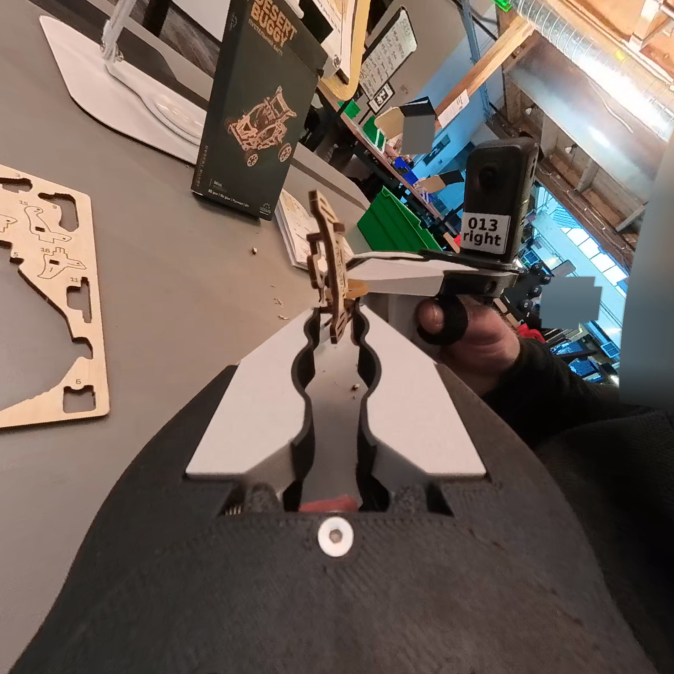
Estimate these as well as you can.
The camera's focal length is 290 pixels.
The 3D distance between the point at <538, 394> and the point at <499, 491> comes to 24.0 cm.
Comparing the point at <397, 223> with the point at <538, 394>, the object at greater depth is the point at <397, 223>.
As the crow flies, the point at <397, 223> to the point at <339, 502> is 57.2 cm.
